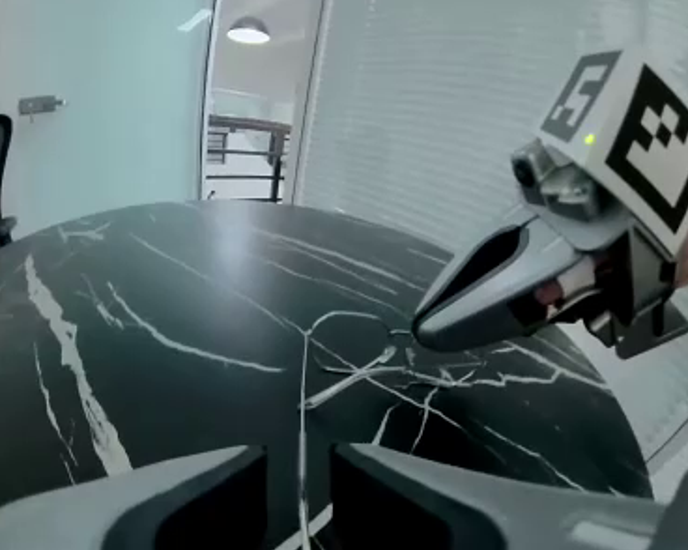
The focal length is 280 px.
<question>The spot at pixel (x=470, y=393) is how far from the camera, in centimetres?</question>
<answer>20.4</answer>
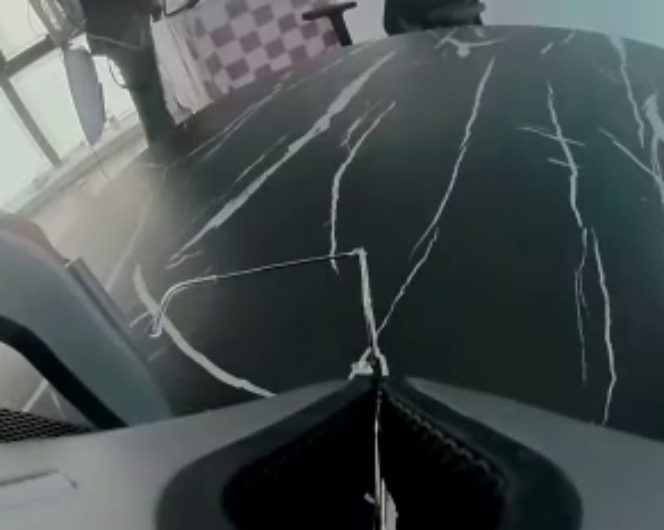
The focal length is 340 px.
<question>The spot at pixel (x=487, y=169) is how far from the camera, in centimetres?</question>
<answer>21.9</answer>
